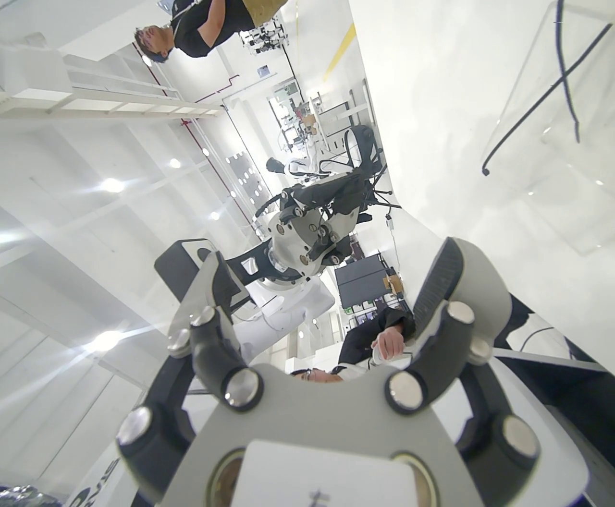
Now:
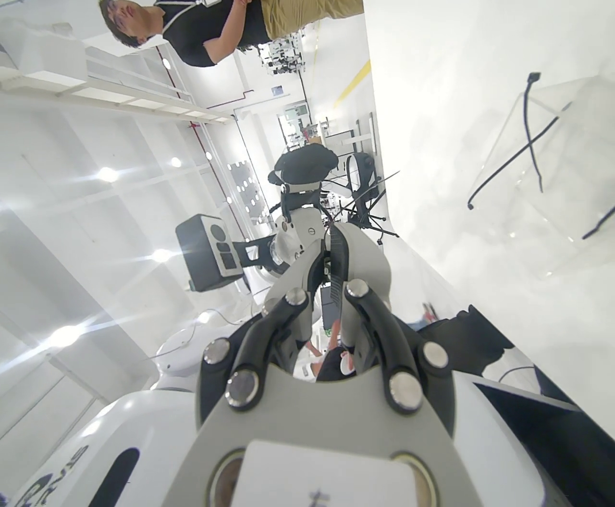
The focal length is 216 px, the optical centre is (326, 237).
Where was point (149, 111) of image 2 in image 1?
[139, 114]
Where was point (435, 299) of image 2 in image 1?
hidden
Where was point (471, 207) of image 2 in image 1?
[486, 172]
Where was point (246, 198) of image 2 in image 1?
[250, 190]
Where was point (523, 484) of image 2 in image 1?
[562, 463]
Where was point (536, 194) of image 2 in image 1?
[570, 146]
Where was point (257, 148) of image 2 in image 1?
[252, 136]
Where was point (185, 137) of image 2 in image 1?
[179, 136]
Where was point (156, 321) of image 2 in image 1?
hidden
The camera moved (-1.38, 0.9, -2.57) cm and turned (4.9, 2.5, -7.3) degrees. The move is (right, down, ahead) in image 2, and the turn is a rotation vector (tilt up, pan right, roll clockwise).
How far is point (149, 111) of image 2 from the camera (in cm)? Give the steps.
In image 1: (139, 114)
Lens distortion: small
With the camera's turn undone = (139, 114) rotated by (-4.9, -2.5, 7.3) degrees = (148, 111)
Disparity in x = 148 - 149 = -1 px, too small to triangulate
Depth ≈ 507.6 cm
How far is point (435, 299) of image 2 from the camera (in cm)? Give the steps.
In image 1: hidden, so can't triangulate
Depth ≈ 211.3 cm
